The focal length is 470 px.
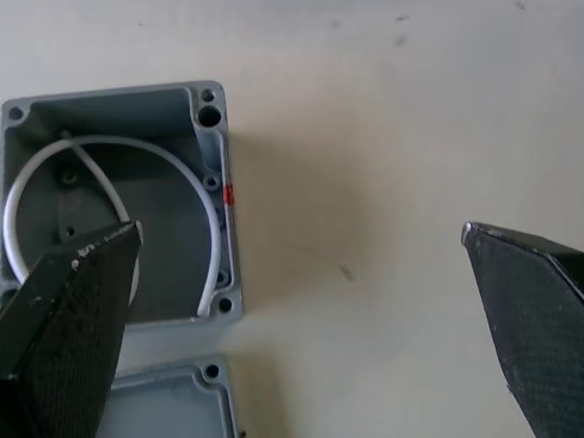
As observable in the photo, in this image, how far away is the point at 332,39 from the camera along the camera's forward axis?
0.196 meters

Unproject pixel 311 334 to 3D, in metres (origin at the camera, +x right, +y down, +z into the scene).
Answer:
(0.006, 0.040, 0.166)

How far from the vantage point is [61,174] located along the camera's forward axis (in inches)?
6.52

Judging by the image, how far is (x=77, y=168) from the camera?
166mm

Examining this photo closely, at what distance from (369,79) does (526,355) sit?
0.136m

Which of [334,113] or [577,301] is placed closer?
[577,301]

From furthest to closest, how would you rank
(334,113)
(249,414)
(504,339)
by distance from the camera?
(334,113), (249,414), (504,339)

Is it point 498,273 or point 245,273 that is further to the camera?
point 245,273

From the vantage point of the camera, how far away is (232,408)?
15.4 centimetres

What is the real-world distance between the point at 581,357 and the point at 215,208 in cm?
11.4

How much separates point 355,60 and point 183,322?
0.410 feet

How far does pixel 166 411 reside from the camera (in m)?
0.152

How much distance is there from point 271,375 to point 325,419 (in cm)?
2.3

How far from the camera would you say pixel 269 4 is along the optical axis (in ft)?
0.647

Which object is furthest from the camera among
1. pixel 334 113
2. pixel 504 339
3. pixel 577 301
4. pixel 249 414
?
pixel 334 113

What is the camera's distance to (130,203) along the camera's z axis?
0.547 feet

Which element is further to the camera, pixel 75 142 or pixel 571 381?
pixel 75 142

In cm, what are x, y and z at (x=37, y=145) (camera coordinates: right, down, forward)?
(-8.6, -2.5, 15.2)

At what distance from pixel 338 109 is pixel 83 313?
0.142 m

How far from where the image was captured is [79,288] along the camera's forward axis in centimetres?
6.9

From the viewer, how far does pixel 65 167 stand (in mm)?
165

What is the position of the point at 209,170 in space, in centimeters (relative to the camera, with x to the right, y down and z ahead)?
(-3.0, -1.8, 16.6)

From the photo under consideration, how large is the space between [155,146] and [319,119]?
0.211ft
